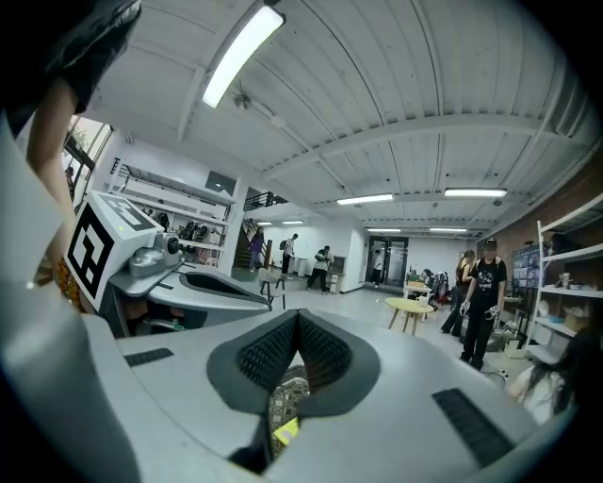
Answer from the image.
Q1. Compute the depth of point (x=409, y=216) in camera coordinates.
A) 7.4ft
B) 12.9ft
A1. B

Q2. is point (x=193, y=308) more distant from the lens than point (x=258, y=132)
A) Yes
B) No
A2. B

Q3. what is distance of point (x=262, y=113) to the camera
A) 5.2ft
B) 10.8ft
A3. A

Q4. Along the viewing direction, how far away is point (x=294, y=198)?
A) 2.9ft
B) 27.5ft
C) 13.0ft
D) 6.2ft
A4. C

